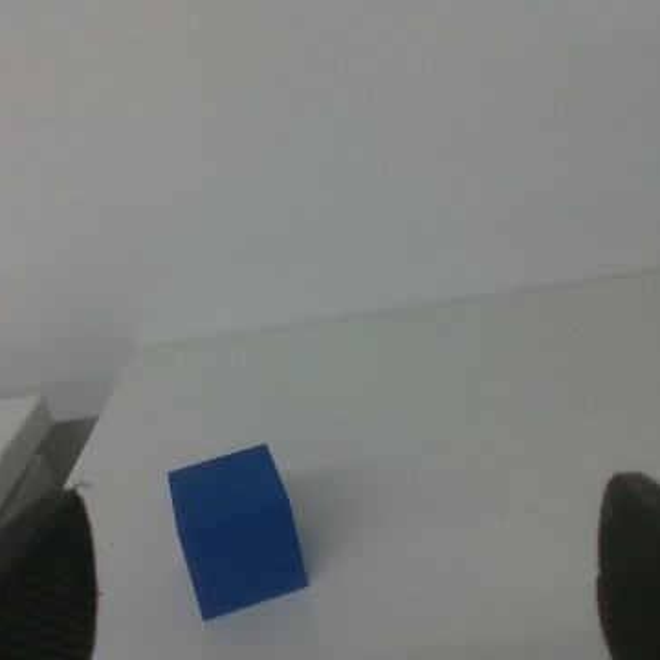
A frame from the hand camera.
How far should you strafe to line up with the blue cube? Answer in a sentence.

Centering the tool tip on the blue cube calls for a sideways translation of 4 centimetres left.

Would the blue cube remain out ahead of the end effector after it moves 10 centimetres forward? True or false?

True

